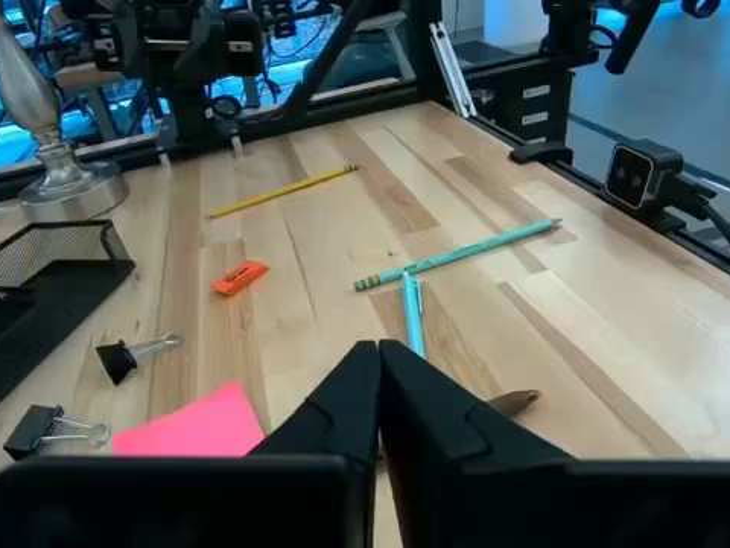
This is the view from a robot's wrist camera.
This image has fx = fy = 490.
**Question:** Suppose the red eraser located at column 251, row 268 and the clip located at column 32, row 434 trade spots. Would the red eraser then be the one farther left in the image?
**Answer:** yes

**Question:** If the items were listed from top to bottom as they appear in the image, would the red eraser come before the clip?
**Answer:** yes

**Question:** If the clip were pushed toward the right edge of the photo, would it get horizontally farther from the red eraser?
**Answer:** no

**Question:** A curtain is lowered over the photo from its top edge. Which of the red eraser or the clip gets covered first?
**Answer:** the red eraser

